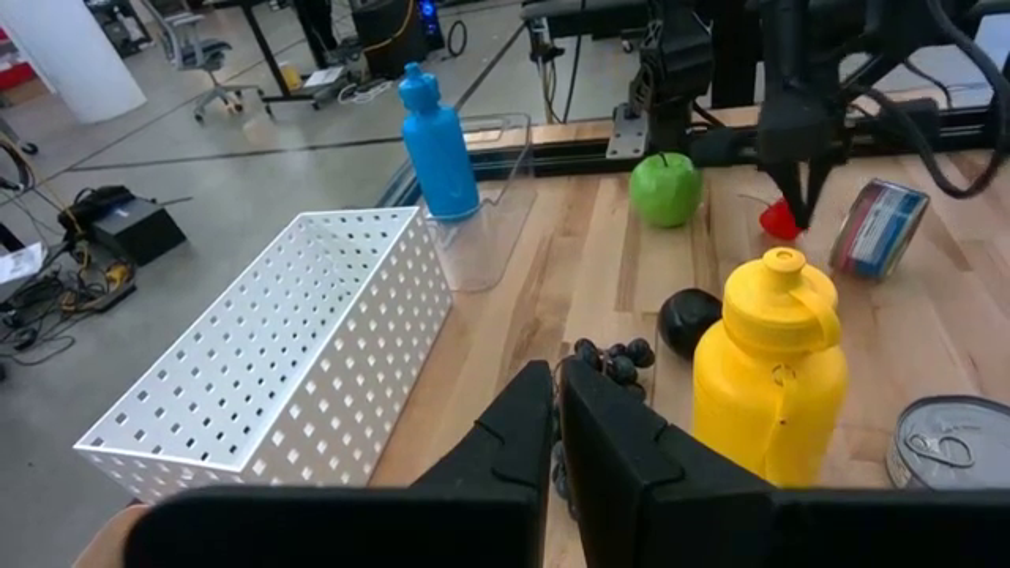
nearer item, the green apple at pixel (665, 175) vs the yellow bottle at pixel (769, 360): yellow bottle
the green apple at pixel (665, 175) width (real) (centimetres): 7.6
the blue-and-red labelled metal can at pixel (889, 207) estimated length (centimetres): 7.9
